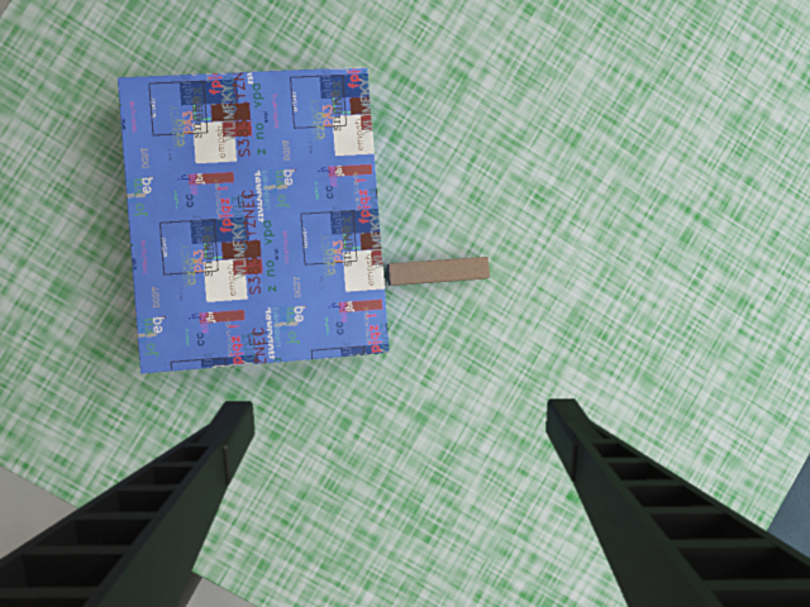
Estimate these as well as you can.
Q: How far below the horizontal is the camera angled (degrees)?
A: 85 deg
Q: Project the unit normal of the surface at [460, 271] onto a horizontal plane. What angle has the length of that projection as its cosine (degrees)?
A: 90 deg
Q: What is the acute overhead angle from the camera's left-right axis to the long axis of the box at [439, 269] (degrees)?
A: 4 deg
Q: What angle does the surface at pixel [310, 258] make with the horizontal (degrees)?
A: 0 deg
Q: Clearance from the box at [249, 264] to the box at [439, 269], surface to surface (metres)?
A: 0.005 m
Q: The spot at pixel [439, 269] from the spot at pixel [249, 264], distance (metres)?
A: 0.130 m
